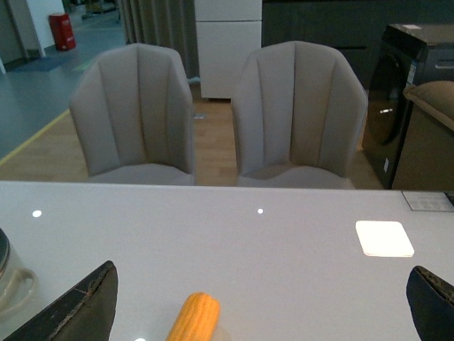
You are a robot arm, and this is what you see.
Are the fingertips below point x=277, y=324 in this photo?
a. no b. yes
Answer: a
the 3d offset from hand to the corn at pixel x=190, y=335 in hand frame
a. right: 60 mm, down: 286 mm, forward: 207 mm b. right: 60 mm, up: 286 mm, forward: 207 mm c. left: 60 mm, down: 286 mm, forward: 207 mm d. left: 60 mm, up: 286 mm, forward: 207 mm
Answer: c
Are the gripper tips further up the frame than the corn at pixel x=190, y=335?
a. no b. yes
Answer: b
